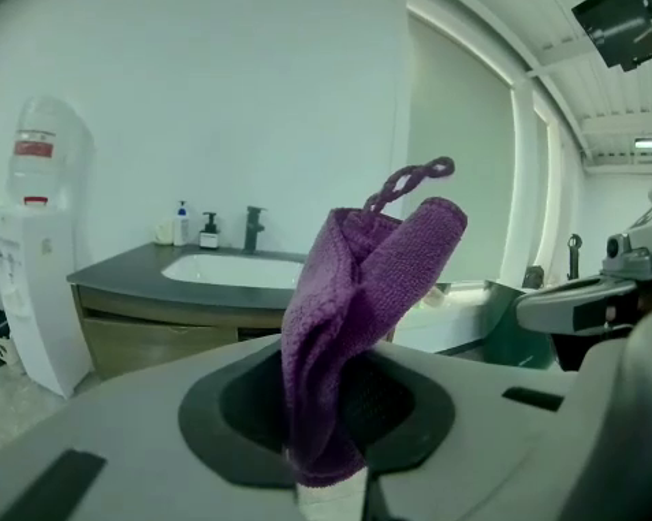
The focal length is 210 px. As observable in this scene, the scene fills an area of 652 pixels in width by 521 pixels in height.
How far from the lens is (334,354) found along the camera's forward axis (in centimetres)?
8.4

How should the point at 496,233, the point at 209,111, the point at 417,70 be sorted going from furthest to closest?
1. the point at 496,233
2. the point at 417,70
3. the point at 209,111

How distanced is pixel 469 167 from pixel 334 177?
1.192 metres

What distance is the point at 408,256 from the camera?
0.250 ft

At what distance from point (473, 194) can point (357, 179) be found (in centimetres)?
114.0

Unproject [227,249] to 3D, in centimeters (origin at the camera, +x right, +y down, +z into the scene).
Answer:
(-39.1, -3.7, 76.9)

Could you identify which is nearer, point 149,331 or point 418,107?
point 149,331

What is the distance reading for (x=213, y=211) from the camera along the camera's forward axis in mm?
741

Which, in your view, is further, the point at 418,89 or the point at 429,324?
the point at 429,324

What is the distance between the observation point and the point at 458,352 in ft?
5.233

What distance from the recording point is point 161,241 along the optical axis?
0.644 meters

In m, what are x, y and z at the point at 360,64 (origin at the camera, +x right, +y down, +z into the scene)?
(0.194, -0.940, 0.746)

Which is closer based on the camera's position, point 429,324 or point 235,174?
point 235,174

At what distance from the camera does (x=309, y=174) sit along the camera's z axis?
82.6 cm

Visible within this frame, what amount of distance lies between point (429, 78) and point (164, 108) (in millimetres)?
1567

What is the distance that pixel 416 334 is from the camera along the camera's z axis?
1.362 m

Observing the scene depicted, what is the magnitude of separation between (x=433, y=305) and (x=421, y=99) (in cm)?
136.6

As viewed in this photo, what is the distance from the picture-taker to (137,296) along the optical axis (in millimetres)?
323

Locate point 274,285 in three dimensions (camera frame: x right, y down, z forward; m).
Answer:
(-0.183, 0.090, 0.724)

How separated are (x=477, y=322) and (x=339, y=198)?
1.578 metres

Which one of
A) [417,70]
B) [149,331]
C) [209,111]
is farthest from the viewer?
[417,70]

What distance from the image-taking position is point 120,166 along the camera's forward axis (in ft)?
1.811

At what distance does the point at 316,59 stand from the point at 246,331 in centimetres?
110.2
